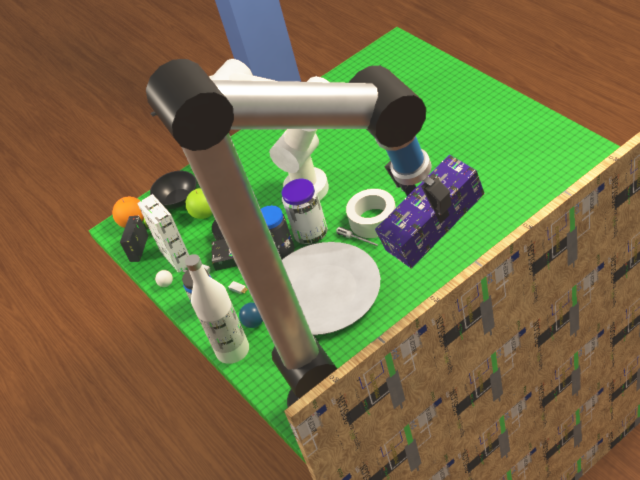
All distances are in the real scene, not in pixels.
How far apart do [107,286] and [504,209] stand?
6.227 feet

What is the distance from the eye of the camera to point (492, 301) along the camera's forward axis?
1995 millimetres

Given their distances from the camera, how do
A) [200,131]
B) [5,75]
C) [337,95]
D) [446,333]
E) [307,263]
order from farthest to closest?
[5,75] > [307,263] > [446,333] > [337,95] > [200,131]

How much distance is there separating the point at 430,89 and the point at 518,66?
5.186 ft

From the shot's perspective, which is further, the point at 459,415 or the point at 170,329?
the point at 170,329

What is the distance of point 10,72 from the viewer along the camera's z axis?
4.854 meters

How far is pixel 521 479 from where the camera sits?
2544 mm

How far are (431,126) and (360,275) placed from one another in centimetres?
52.0

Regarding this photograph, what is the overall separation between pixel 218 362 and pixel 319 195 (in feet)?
1.676

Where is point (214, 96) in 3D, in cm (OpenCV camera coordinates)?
(-14.8, -20.1, 137.6)

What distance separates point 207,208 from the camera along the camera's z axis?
7.962 feet

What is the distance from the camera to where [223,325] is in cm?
205.0

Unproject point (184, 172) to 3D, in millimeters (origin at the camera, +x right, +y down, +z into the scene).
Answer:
(-351, -175, 2544)

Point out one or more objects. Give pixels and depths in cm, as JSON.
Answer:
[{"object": "box", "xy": [419, 217], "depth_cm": 178.0}, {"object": "bottle", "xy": [216, 314], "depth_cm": 202.1}]

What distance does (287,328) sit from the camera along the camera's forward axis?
1770 millimetres

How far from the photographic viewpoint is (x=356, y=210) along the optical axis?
2.339 meters

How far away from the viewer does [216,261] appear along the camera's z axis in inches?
91.27

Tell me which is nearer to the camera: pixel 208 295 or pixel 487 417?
pixel 208 295
